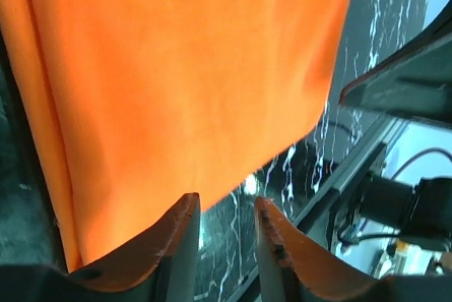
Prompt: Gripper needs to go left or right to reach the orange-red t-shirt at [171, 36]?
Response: Left.

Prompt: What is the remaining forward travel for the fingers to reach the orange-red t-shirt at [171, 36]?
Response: 55 mm.

